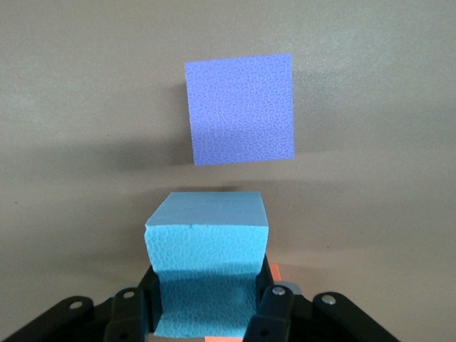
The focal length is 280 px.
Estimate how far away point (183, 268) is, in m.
0.132
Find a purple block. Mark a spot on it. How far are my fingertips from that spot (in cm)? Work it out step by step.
Where the fingertips would meet: pixel (211, 272), depth ≈ 16.4 cm
Purple block: pixel (241, 109), depth ≈ 14.9 cm
Forward = object depth − fingertip depth = 14.9 − 16.4 = -1.5 cm
Right of the fingertips ≈ 1.7 cm
Down from the fingertips ≈ -9.4 cm
Distance = √(forward² + right² + down²) = √((-1.5)² + 1.7² + (-9.4)²) = 9.7 cm
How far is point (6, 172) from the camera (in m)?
0.224
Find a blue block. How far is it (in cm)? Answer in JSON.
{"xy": [206, 242], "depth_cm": 12.9}
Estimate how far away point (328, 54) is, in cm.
19.8
